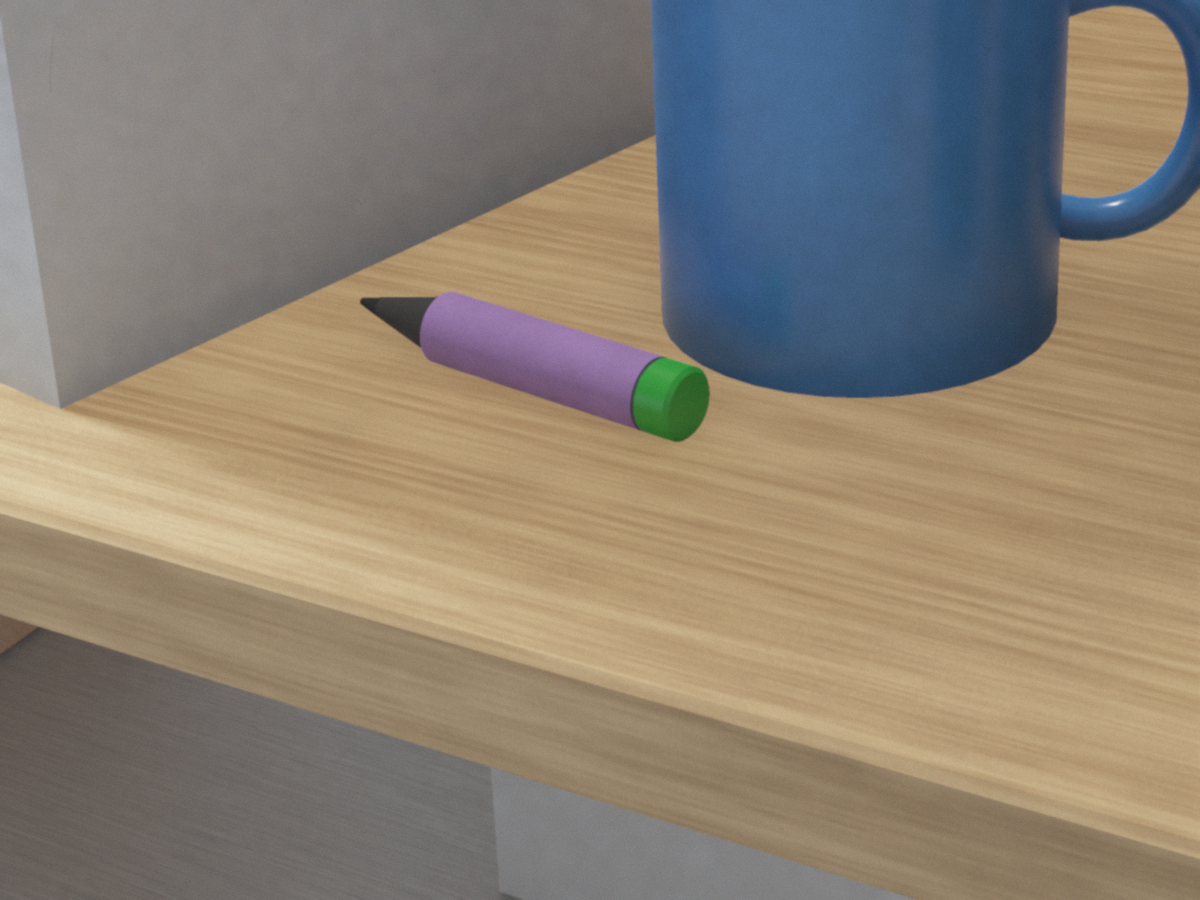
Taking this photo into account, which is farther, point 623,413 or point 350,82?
point 350,82

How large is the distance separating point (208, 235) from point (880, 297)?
15.7 centimetres

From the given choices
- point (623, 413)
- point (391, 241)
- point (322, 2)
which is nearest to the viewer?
point (623, 413)

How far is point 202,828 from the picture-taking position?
2001 mm

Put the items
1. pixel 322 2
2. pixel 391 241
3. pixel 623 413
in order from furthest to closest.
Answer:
pixel 391 241 > pixel 322 2 > pixel 623 413

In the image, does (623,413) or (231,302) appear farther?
(231,302)

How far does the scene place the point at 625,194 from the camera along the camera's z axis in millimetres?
701

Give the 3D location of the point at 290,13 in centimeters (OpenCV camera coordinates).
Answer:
(-7.1, -10.0, 62.4)

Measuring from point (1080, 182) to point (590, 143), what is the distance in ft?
0.42

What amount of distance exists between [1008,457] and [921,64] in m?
0.08

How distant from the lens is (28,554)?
0.57 m

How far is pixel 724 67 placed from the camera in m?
0.57

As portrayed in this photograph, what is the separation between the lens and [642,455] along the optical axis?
57.5 centimetres

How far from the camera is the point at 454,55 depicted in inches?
26.32

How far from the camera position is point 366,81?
25.52 inches

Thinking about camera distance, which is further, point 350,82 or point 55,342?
point 350,82

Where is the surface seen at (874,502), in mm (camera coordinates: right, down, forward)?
(56, 11, 553)

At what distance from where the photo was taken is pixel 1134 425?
1.896 ft

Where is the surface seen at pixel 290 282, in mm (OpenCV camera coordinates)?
(-74, -40, 649)

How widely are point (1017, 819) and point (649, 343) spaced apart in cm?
19.1

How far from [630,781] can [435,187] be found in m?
0.22

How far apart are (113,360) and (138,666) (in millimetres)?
1622

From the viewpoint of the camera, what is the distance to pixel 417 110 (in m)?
0.66
